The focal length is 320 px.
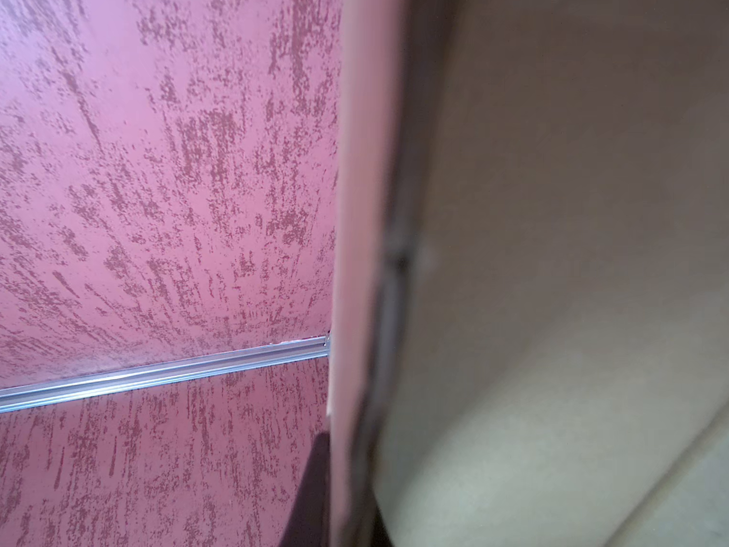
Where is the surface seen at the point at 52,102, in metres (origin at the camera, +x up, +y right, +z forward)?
(0.112, -0.218, 0.200)

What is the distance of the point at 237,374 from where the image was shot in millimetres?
716

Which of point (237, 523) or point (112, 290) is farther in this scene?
point (237, 523)

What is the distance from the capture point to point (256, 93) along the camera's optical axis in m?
0.245

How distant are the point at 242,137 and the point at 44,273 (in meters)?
0.287

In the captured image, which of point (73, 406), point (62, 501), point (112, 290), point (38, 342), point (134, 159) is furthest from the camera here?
point (73, 406)

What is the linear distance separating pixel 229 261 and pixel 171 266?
72 mm

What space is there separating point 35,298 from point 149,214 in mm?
215

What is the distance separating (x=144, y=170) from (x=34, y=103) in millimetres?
81

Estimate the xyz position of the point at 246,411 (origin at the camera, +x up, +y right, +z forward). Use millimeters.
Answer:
(-281, -259, 686)

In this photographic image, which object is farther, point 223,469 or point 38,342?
point 223,469

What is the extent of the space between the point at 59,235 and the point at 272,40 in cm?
28.1

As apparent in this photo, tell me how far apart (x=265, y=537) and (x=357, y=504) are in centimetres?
69.5

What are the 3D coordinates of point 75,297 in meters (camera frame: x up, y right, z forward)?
(-0.030, -0.376, 0.381)

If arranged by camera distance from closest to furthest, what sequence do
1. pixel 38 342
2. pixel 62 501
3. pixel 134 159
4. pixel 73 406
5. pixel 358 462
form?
pixel 358 462 → pixel 134 159 → pixel 38 342 → pixel 62 501 → pixel 73 406

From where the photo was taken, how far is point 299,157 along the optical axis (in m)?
0.312

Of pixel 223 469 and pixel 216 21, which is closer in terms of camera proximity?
pixel 216 21

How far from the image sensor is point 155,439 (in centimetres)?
61.3

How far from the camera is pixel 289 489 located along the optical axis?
64.3 cm

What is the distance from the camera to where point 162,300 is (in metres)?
0.449

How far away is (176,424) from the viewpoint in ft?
2.088

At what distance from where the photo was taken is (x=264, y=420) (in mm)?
688

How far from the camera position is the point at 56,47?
177 millimetres
